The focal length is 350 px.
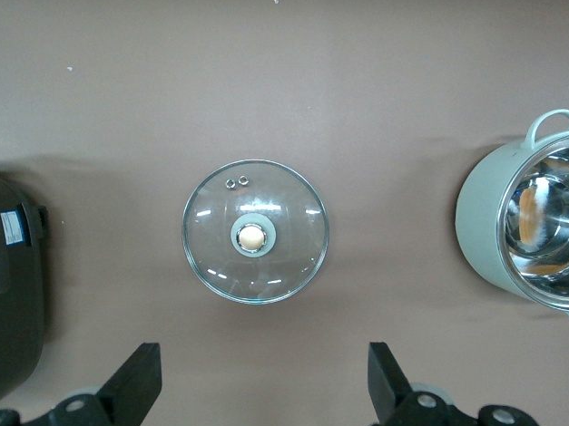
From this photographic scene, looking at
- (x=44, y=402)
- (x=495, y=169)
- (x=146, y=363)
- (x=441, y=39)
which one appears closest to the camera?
(x=146, y=363)

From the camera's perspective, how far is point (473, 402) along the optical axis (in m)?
0.607

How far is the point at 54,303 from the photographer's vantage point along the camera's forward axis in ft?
1.930

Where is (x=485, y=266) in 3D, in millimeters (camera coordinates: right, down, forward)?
(294, 79, 506)

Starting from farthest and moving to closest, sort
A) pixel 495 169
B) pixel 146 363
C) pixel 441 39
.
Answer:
pixel 441 39 > pixel 495 169 > pixel 146 363

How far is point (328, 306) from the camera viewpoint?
59.1 cm

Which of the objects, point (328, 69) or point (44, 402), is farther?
point (44, 402)

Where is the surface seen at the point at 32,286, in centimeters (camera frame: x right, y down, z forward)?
(-37.4, 11.0, 51.9)

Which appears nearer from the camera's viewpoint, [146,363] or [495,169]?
[146,363]

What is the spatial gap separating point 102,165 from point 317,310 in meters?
0.426

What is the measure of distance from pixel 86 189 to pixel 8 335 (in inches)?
9.15

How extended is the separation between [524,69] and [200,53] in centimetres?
51.7

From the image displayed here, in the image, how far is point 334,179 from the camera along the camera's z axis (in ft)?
1.877

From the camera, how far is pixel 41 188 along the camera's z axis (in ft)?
1.875

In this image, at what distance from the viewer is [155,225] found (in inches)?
22.75

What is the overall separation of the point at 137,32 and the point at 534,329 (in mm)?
822

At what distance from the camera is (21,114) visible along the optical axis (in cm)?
56.1

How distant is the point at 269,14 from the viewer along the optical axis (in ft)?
1.801

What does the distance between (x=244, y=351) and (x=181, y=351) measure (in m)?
0.107

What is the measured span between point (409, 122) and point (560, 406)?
566mm

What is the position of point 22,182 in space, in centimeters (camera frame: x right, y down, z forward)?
(-42.5, -4.9, 57.0)

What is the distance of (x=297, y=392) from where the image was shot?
60.4 centimetres
